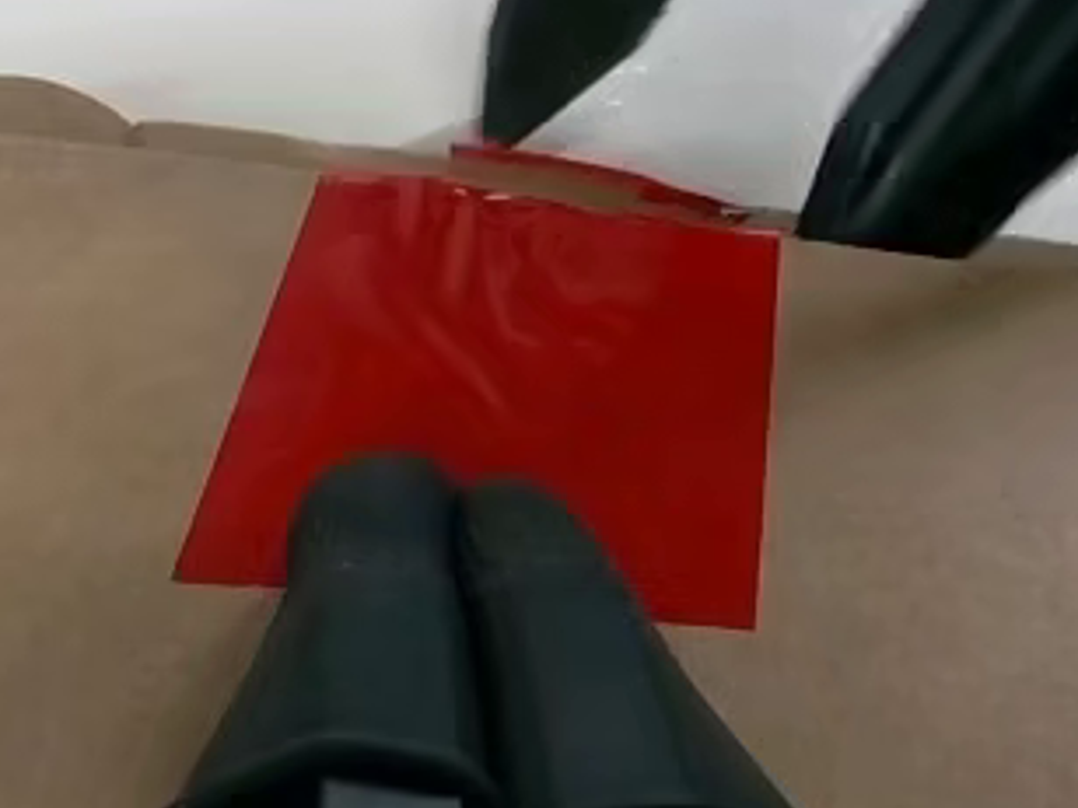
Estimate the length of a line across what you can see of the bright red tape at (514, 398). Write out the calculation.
Actual size ≈ 4.5 cm
Edges: (248, 376), (768, 419)
Size in pixels = √((768 − 248)² + (419 − 376)²) = 522 px
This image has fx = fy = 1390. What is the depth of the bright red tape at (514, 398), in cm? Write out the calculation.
Distance = focal length × actual size ÷ size in pixels = 1390 × 4.5 ÷ 522 = 12.0 cm
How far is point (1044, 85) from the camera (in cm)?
13.1
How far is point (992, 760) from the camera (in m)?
0.098
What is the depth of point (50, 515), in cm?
11.5
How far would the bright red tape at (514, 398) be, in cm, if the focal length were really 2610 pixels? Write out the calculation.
Distance = focal length × actual size ÷ size in pixels = 2610 × 4.5 ÷ 522 = 22.5 cm
